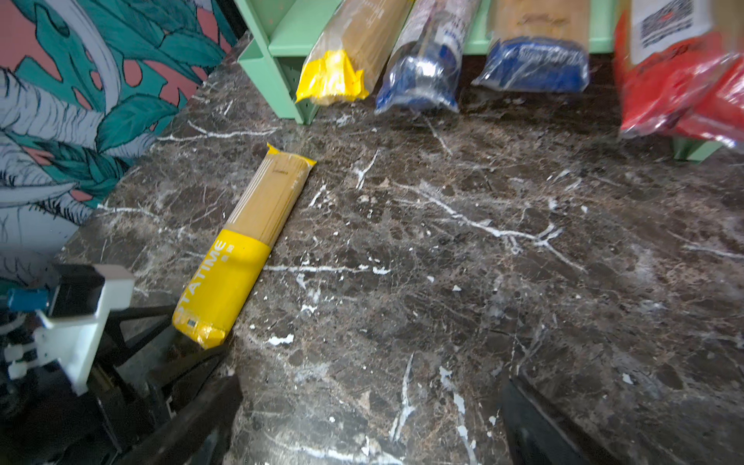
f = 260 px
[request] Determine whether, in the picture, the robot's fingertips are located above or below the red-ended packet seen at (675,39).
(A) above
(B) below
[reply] (B)
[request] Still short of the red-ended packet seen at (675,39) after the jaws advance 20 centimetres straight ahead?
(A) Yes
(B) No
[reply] (B)
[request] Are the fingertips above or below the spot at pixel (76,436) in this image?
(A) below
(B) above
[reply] (B)
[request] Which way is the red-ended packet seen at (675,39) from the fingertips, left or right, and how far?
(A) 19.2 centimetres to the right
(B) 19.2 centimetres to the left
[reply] (A)
